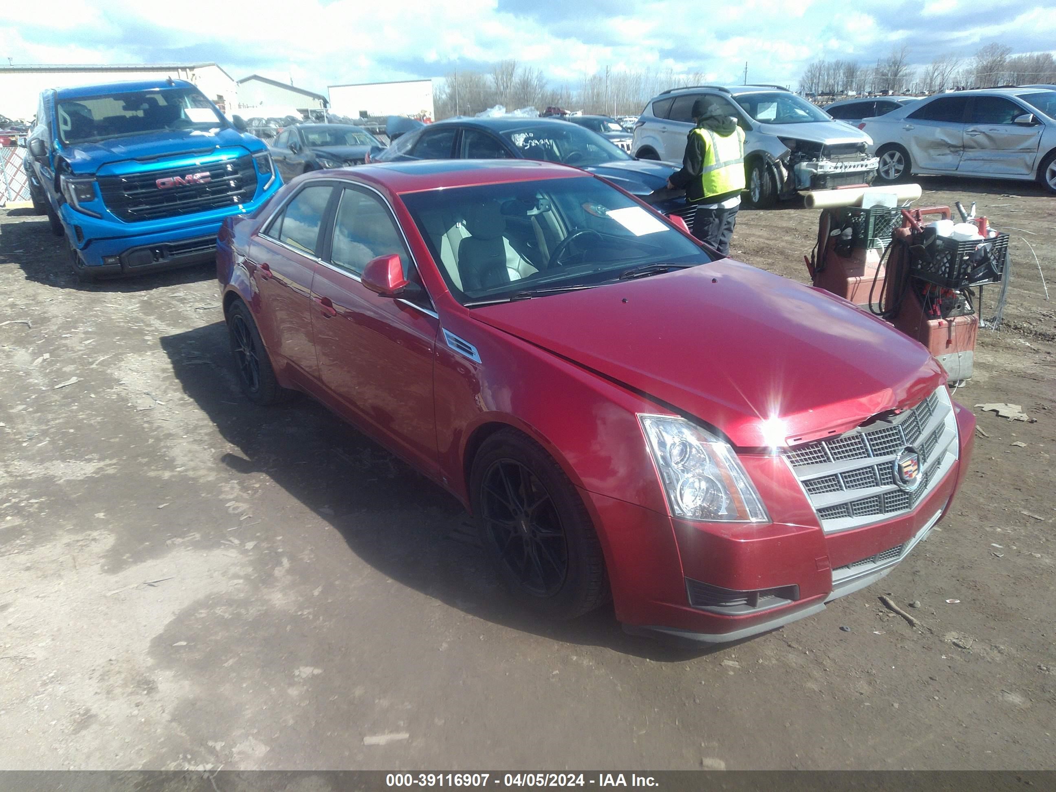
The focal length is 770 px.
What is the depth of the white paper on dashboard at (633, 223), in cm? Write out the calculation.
Opposite edges: (606, 211), (668, 229)
Physical size ≈ 34.6 cm
Size in the image = sqrt((668 - 606)^2 + (229 - 211)^2) = 65 px
Depth = focal length * physical size / size in the image = 770 * 34.6 / 65 = 409.9 cm
